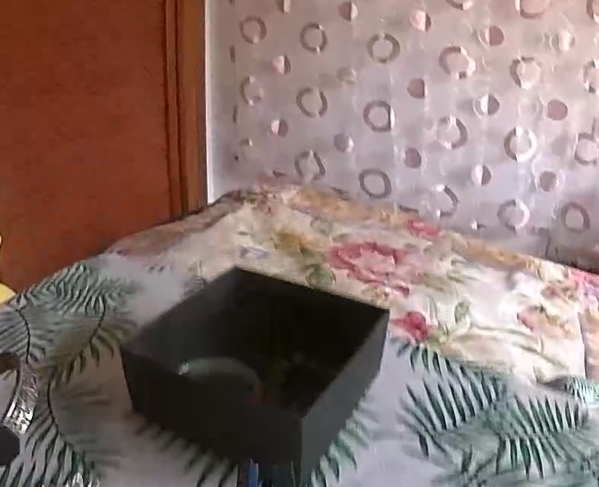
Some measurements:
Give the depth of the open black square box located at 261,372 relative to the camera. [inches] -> 12
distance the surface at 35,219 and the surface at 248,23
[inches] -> 63
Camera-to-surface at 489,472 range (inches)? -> 10
